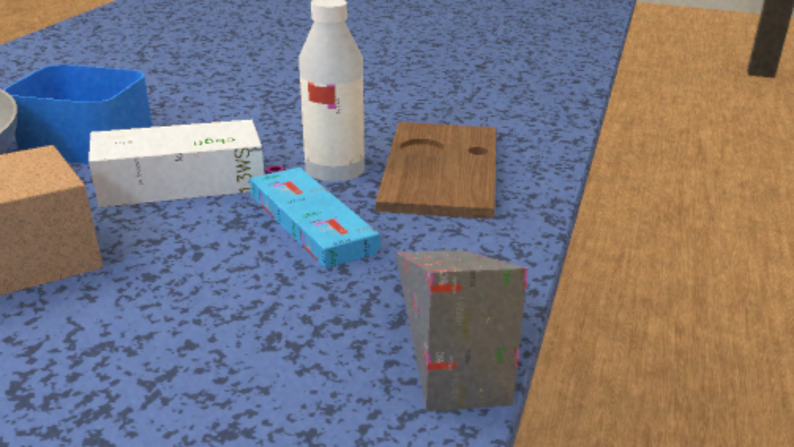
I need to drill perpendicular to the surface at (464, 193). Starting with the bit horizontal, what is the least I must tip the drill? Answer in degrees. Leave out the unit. 90
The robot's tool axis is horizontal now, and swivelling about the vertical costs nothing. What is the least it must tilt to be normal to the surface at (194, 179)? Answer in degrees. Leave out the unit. 0
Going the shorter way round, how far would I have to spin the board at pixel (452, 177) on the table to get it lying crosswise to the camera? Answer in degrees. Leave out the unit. 84
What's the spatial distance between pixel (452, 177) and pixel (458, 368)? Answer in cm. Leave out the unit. 31
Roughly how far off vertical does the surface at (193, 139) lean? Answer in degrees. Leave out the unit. 90
